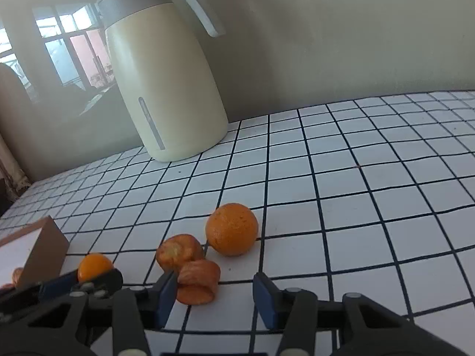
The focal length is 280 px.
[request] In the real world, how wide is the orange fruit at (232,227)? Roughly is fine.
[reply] 4 centimetres
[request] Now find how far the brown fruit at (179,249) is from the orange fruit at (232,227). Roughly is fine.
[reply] 4 centimetres
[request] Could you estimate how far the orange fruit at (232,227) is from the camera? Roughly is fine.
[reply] 19 centimetres
